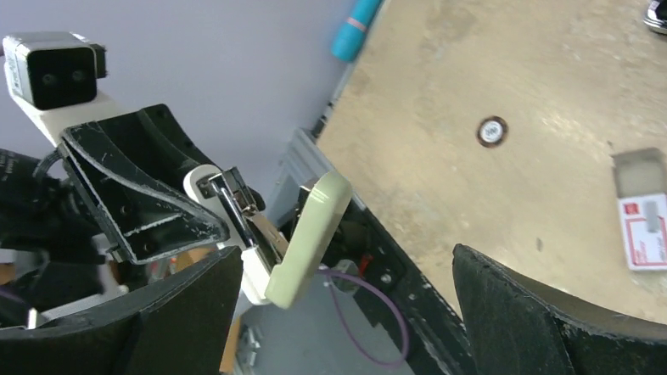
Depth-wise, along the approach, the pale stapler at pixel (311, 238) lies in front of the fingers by 4.9 centimeters.
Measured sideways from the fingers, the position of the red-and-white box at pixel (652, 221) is 27.9 centimeters to the right.
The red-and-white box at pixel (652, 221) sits 33.1 centimeters from the camera.
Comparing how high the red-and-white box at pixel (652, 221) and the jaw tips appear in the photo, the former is higher.
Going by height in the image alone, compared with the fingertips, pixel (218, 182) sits higher.
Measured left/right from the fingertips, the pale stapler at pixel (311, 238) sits 1.9 centimeters to the left.
